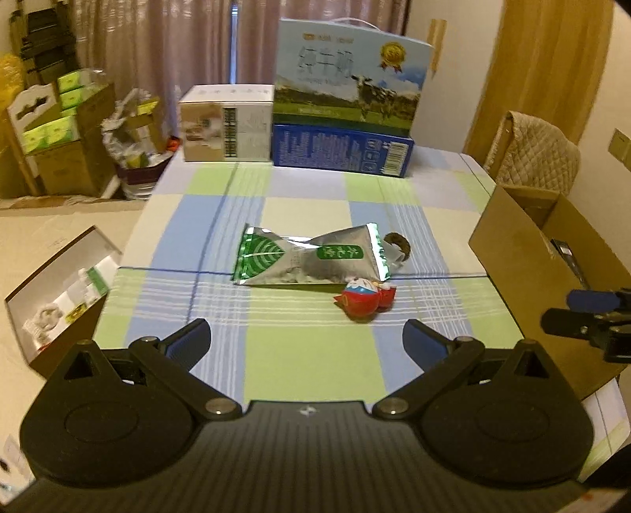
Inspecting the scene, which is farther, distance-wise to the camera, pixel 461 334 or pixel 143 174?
pixel 143 174

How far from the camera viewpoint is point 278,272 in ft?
1.189

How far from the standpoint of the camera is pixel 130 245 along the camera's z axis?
0.390 meters

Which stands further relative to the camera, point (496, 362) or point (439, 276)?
point (439, 276)

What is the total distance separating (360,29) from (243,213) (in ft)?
1.232

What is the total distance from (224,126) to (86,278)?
1.736 feet

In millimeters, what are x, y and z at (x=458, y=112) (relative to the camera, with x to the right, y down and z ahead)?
(479, -435, 770)

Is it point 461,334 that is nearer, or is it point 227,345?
point 227,345

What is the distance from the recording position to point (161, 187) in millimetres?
493

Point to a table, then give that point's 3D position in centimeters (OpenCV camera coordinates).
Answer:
(316, 190), at (1.6, -11.0, 53.1)

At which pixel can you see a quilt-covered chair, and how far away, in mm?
(532,154), 676 mm

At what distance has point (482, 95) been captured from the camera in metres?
0.632

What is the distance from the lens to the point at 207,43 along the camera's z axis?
1170 mm

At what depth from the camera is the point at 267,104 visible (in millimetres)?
492

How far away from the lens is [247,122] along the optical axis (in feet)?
1.687

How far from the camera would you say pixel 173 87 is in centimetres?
131.8

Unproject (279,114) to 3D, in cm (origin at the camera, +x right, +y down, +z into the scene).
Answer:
(-5.3, -25.0, 50.2)

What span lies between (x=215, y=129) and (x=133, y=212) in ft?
1.758

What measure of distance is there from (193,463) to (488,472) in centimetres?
5.4

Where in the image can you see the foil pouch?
(312, 259)
